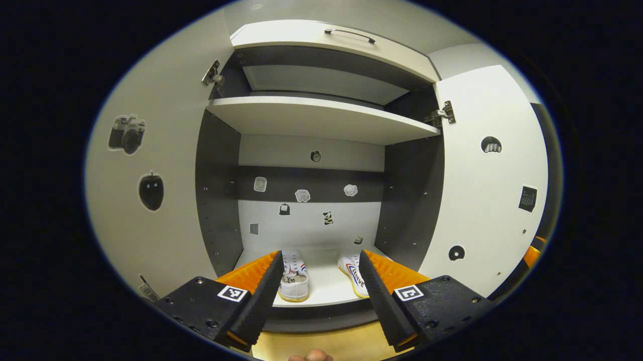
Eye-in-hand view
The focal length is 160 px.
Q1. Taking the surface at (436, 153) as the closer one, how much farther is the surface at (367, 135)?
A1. 9.8 centimeters.

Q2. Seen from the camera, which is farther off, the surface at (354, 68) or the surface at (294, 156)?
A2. The surface at (294, 156).

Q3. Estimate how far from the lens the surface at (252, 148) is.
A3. 44.9 centimeters.

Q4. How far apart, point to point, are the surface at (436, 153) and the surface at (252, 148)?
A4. 50.7 centimeters.

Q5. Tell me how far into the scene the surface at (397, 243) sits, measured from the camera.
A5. 43.3 centimeters.

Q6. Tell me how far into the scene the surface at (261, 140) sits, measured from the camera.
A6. 45.1 centimeters.

